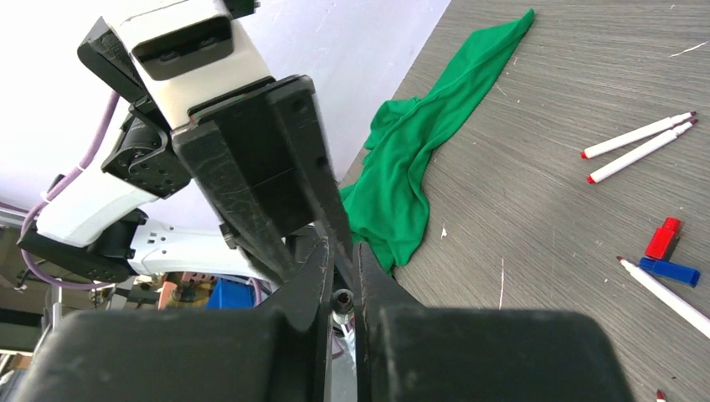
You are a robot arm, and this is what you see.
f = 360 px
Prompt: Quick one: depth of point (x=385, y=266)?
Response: 51.5 centimeters.

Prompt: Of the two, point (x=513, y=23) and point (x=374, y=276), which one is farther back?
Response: Point (x=513, y=23).

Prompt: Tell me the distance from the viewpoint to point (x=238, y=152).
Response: 18.0 centimeters.

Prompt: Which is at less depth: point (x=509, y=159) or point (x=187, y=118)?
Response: Point (x=187, y=118).

